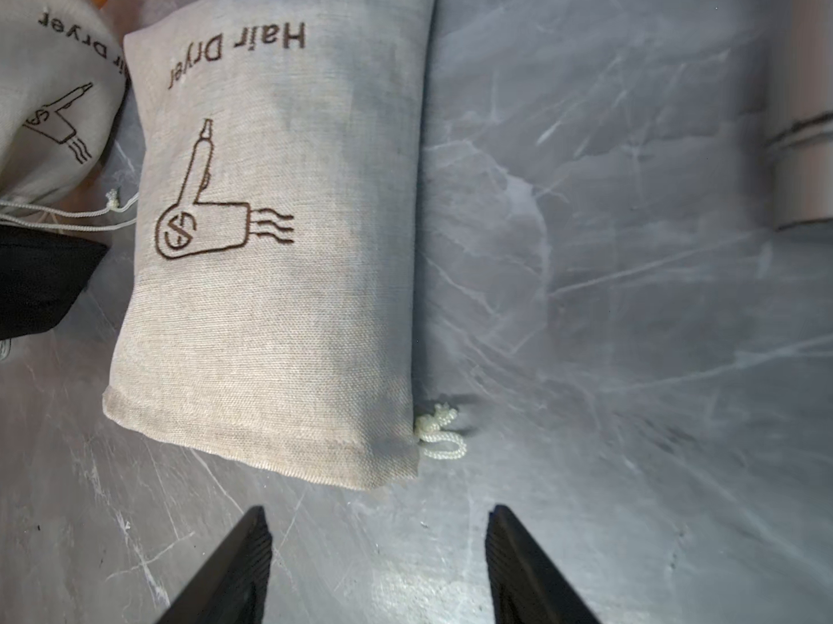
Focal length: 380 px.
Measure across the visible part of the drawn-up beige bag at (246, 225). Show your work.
Physical size ≈ 13.5 cm
Edge pixels: (139, 222), (414, 231)
Apparent size = √((414 - 139)² + (231 - 222)²) = 275 px
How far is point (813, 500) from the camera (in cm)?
11.5
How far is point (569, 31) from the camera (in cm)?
16.4
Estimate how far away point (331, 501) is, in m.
0.208
